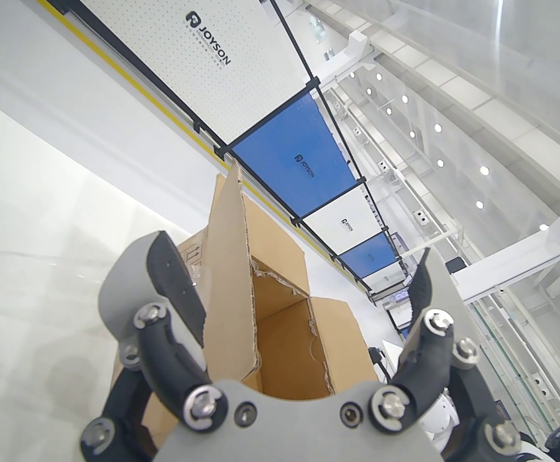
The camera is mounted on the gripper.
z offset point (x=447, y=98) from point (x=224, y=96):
5.29 m
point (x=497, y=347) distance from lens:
7.41 m
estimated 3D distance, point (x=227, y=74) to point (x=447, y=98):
8.34 m
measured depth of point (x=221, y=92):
2.06 m
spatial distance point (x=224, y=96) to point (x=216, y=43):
0.37 m
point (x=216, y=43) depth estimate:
1.81 m
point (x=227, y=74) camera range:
1.97 m
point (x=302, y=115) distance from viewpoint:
2.36 m
